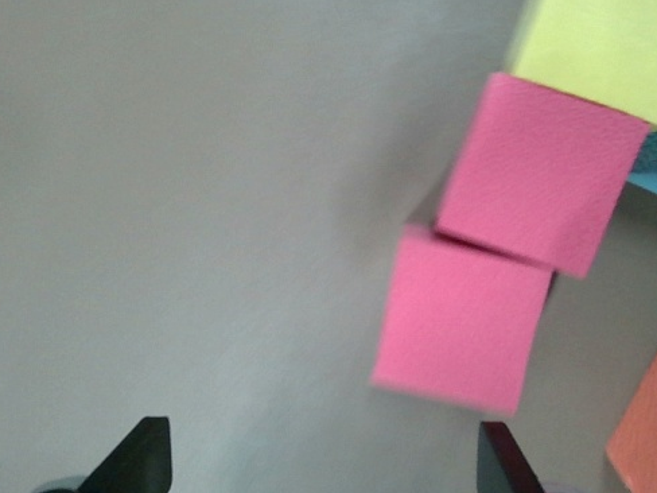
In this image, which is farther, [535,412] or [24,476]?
[24,476]

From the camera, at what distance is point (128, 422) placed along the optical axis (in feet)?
0.98

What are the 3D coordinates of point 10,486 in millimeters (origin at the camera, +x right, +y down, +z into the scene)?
(-191, 145, 321)

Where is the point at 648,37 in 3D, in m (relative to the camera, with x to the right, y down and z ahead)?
(0.107, -0.070, 0.168)

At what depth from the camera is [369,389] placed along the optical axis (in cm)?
27.0

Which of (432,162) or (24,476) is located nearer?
(432,162)

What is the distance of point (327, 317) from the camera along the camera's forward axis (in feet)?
0.88

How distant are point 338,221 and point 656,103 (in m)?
0.14

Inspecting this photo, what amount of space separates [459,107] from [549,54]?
0.07 metres

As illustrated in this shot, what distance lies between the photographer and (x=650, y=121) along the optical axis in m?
0.17

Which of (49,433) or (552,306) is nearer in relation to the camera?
(552,306)

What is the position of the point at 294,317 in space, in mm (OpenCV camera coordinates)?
(-17, 37, 271)

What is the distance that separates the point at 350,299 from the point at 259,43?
133 mm

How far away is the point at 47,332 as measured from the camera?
29.9 centimetres

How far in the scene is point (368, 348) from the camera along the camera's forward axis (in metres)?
0.27

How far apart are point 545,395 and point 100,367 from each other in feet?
0.79

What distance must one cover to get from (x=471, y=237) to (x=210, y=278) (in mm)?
144

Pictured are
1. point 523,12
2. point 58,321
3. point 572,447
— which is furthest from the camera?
point 58,321

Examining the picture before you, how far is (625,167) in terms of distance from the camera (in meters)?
0.18

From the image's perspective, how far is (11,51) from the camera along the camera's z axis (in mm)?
277

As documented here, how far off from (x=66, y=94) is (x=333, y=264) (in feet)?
0.53

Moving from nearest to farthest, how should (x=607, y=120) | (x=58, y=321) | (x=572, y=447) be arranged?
(x=607, y=120), (x=572, y=447), (x=58, y=321)

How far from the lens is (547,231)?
186mm
